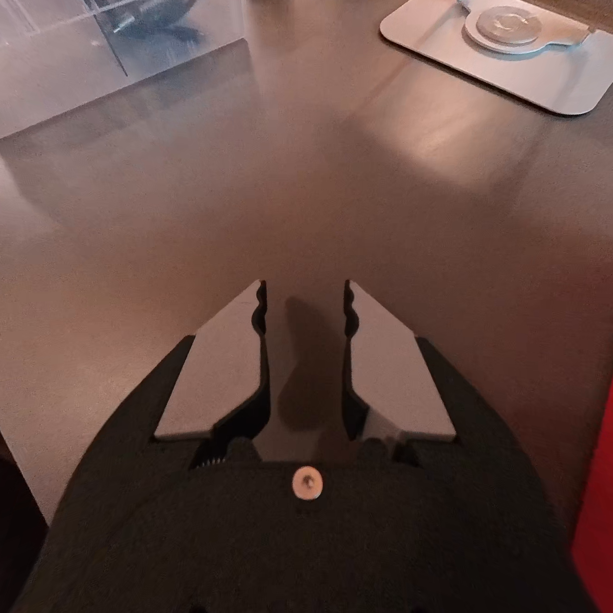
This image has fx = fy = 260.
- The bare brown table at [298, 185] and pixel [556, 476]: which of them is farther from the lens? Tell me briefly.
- the bare brown table at [298, 185]
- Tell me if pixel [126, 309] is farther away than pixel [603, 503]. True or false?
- True.
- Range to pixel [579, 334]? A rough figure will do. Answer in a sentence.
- Its depth is about 162 mm.
